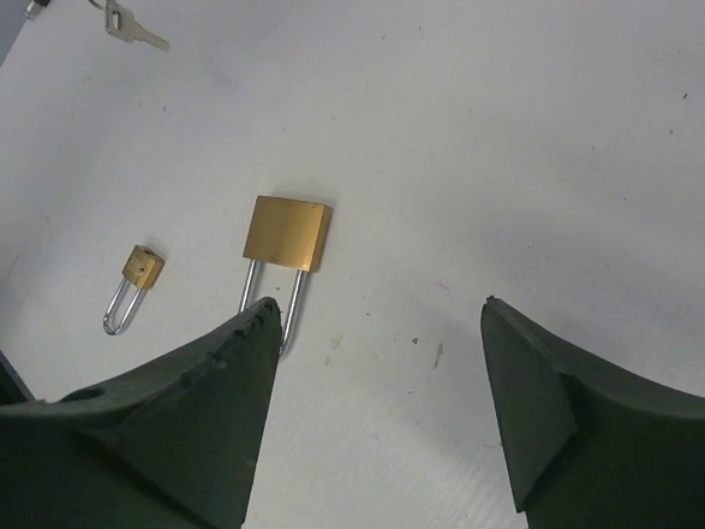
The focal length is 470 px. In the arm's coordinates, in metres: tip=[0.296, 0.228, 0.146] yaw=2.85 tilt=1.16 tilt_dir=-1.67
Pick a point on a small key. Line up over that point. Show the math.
Small key: at (124, 27)
Going straight down, the gripper lands at: (474, 333)
Offset right in the picture ~ -0.168 m
Offset up in the picture ~ 0.170 m
Picture right, in the arm's axes = (cos(yaw), sin(yaw)) = (cos(2.85), sin(2.85)) = (-0.958, 0.287)
Picture up, in the arm's axes = (-sin(yaw), cos(yaw)) = (-0.287, -0.958)
Move = offset right * picture right + offset up * picture up = -0.168 * (-0.958, 0.287) + 0.170 * (-0.287, -0.958) = (0.112, -0.211) m
Goal = tip + move = (0.296, 0.228) + (0.112, -0.211) = (0.408, 0.017) m
Length of the move = sqrt(0.112**2 + (-0.211)**2) = 0.239 m
Already lined up (within 0.02 m)? 0.239 >= 0.02, so no
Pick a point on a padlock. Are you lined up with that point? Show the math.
Padlock: at (142, 267)
Going straight down, the gripper lands at: (474, 333)
Offset right in the picture ~ -0.255 m
Offset up in the picture ~ 0.056 m
Picture right, in the arm's axes = (cos(yaw), sin(yaw)) = (cos(2.85), sin(2.85)) = (-0.958, 0.287)
Picture up, in the arm's axes = (-sin(yaw), cos(yaw)) = (-0.287, -0.958)
Move = offset right * picture right + offset up * picture up = -0.255 * (-0.958, 0.287) + 0.056 * (-0.287, -0.958) = (0.228, -0.127) m
Goal = tip + move = (0.296, 0.228) + (0.228, -0.127) = (0.524, 0.101) m
Length of the move = sqrt(0.228**2 + (-0.127)**2) = 0.261 m
Lined up (within 0.02 m)? 0.261 >= 0.02, so no
